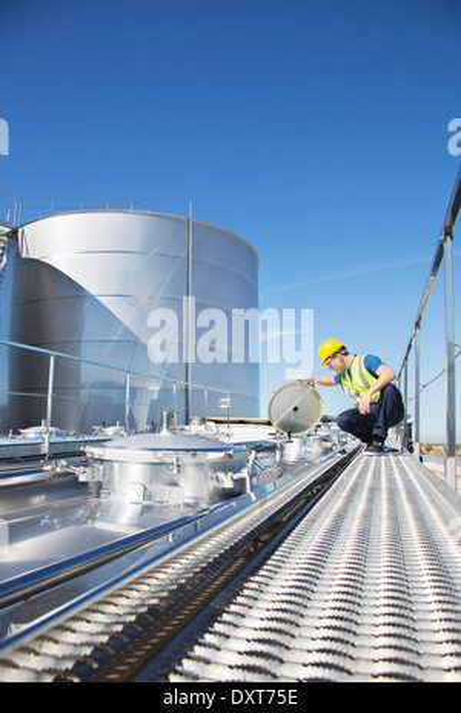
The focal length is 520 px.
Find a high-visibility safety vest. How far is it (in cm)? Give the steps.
Pixel: (358, 380)
Edge pixels: (354, 358), (372, 401)
Size in pixels = sqrt((372 - 354)**2 + (401 - 358)**2) = 47 px
Actual size ~ 42.6 cm
Distance from the camera = focal length * actual size / size in pixels = 520 * 42.6 / 47 = 471.3 cm
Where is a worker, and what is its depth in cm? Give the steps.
Pixel: (363, 394)
Edge pixels: (329, 340), (383, 451)
Size in pixels = sqrt((383 - 329)**2 + (451 - 340)**2) = 123 px
Actual size ~ 113.4 cm
Distance from the camera = focal length * actual size / size in pixels = 520 * 113.4 / 123 = 479.4 cm
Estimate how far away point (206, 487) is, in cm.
333.2
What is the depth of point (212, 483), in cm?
337.2
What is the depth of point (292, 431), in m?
6.182
